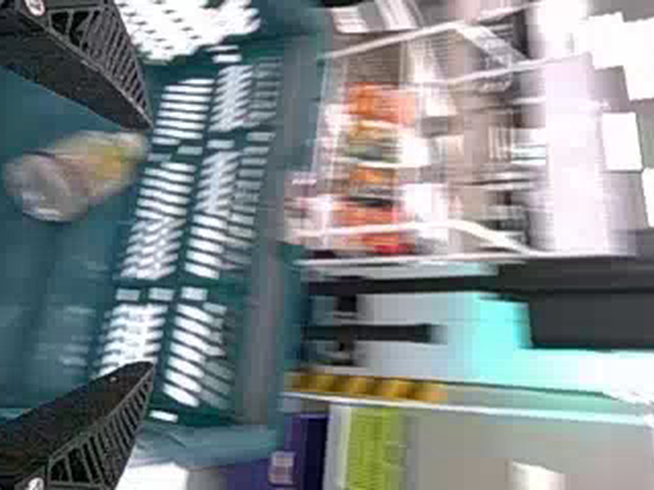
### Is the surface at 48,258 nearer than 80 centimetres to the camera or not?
yes

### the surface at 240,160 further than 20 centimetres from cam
yes

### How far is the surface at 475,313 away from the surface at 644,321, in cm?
roughly 91.1 centimetres

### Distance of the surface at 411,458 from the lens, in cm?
roughly 196.1 centimetres

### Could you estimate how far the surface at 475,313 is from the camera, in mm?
roughly 2043 millimetres

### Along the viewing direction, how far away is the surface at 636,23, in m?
roughly 3.627 metres

